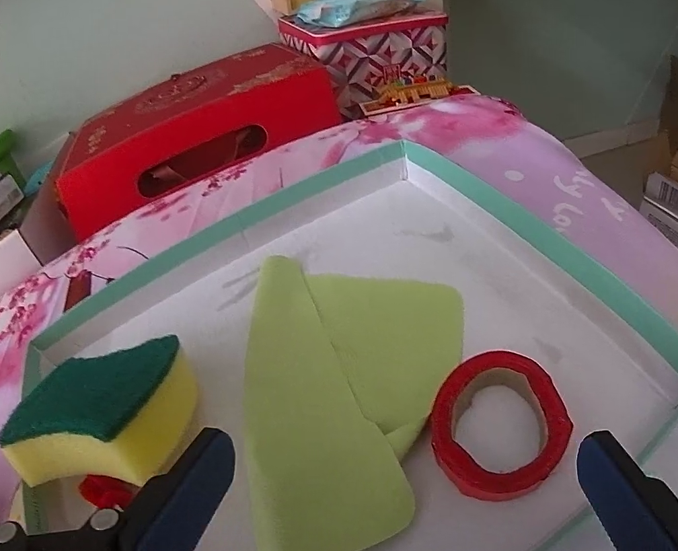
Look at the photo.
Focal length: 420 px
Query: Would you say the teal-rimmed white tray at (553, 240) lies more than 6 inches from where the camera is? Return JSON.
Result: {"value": true}
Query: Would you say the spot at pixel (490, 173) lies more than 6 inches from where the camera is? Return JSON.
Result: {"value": true}
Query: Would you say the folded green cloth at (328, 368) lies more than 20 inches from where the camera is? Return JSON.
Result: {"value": false}
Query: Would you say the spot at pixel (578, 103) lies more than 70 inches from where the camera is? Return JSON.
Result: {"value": false}
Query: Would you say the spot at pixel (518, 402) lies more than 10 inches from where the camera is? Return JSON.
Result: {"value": false}
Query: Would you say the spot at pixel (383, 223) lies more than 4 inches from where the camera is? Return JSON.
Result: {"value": true}
